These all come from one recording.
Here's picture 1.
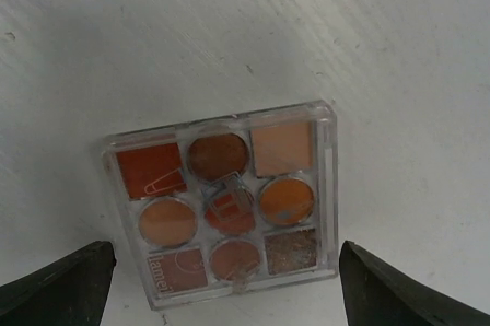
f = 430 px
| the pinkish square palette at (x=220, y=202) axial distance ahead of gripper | 1.1 centimeters |
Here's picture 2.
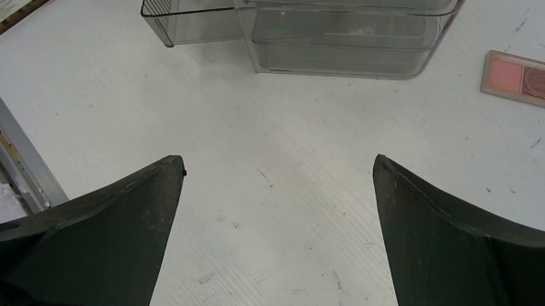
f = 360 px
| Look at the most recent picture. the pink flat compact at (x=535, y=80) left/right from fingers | right: 24.9 centimeters |
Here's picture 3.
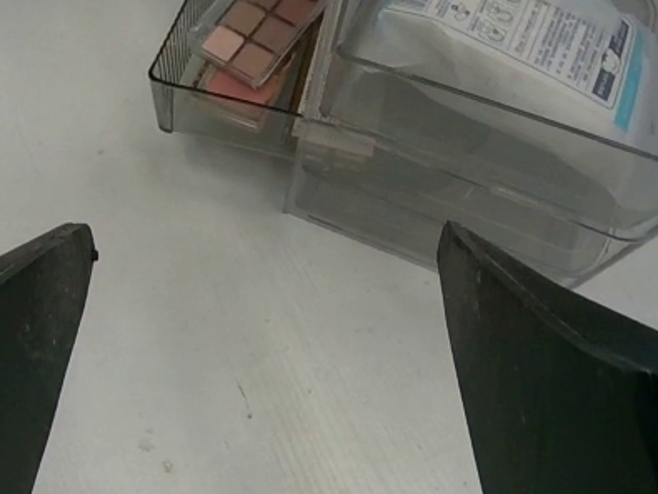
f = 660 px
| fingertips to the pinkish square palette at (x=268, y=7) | 25.5 centimeters |
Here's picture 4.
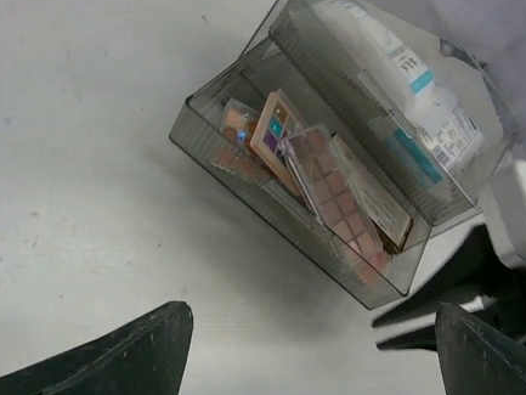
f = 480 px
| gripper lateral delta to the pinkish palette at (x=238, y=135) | left: 7.1 centimeters |
